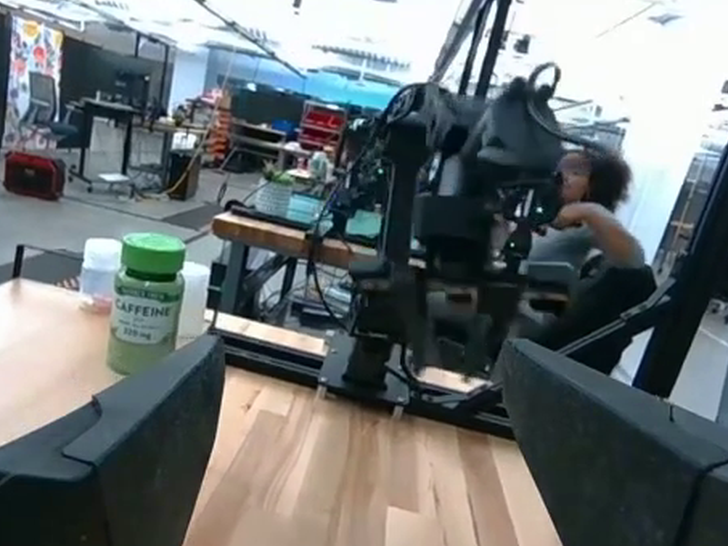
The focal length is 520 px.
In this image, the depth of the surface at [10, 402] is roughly 31.1 centimeters.
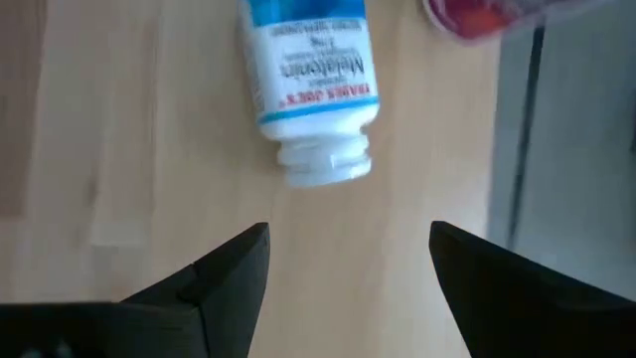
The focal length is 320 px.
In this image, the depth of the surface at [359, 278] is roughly 34.4 centimeters.
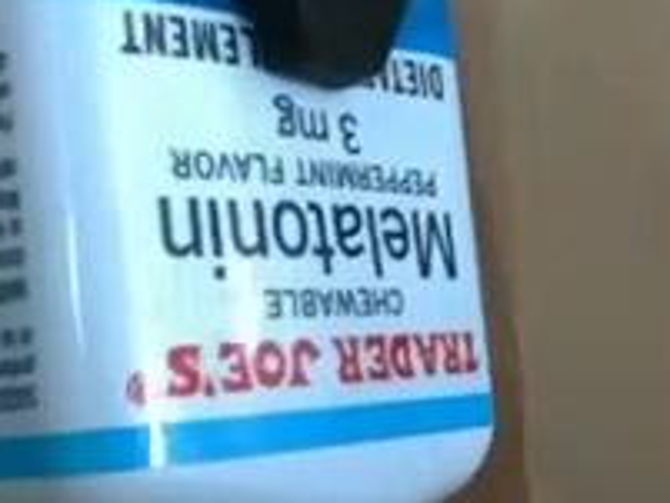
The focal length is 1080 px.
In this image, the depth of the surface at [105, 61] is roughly 8.2 centimeters.
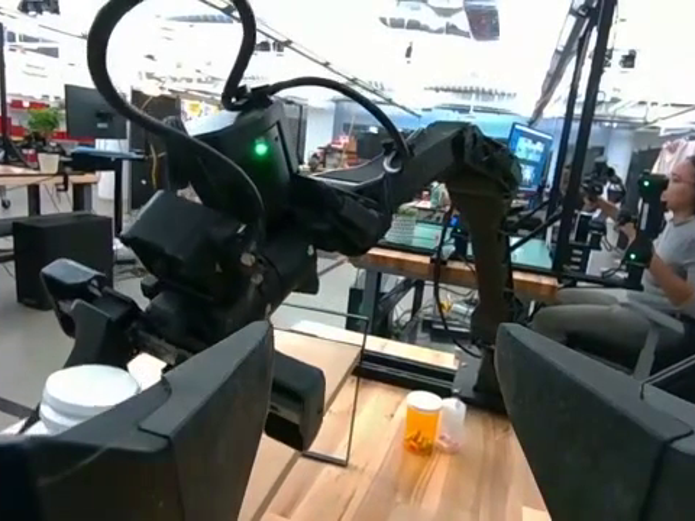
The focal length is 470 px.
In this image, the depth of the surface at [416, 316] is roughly 276.2 centimeters.
